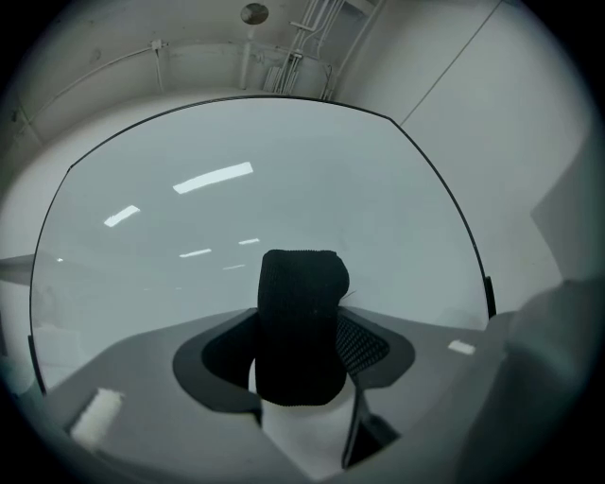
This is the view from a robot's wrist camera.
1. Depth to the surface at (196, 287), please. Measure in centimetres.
10.9 centimetres
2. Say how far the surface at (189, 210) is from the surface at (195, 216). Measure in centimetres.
1.3 centimetres
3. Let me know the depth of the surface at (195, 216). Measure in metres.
0.132 metres
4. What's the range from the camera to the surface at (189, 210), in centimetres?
13.3 centimetres
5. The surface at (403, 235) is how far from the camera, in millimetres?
171 millimetres
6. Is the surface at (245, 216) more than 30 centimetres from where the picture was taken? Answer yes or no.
No
